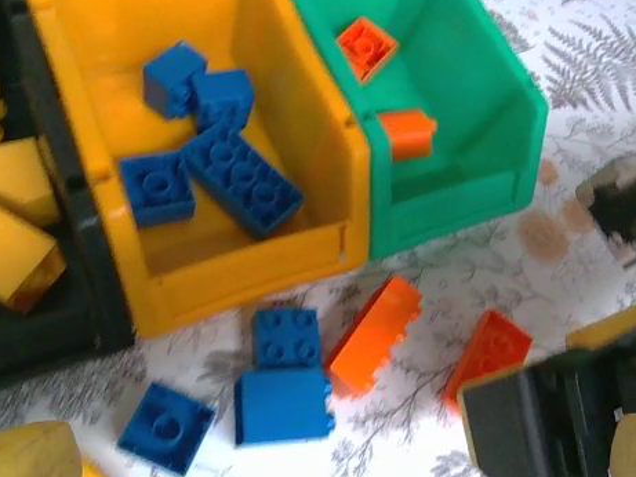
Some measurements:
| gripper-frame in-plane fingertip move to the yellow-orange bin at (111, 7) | Left: 4.6 inches, up: 2.5 inches |
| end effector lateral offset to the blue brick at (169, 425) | Left: 3.0 inches |
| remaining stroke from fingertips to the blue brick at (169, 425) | 4.3 inches |
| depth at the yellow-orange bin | 10.8 inches |
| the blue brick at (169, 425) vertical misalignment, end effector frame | Down: 4.0 inches |
